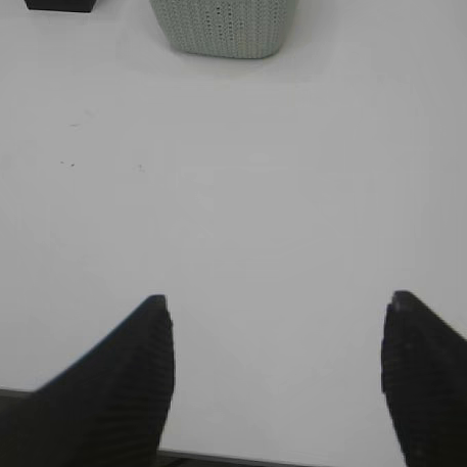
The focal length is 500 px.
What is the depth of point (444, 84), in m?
0.506
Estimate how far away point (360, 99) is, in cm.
49.1
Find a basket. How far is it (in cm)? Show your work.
Pixel: (223, 17)
Edges: (156, 17), (293, 17)
Size in pixels = 293 − 156 = 137 px
True size ≈ 13.4 cm
Depth = focal length × true size ÷ size in pixels = 500 × 13.4 ÷ 137 = 48.9 cm
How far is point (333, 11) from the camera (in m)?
0.578
